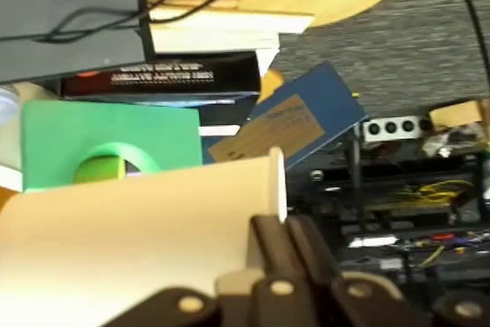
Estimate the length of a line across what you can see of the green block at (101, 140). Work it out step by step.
Physical span ≈ 15.2 cm
Edges: (21, 147), (198, 132)
Span in pixels = sqrt((198 - 21)^2 + (147 - 132)^2) = 178 px
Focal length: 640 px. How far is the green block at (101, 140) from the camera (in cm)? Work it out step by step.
Depth = focal length * physical span / span in pixels = 640 * 15.2 / 178 = 54.7 cm
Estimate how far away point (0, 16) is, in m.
0.369
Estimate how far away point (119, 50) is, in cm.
42.7
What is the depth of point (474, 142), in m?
3.629
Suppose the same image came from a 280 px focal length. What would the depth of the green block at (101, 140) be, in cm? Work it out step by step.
Depth = focal length * physical span / span in pixels = 280 * 15.2 / 178 = 23.9 cm
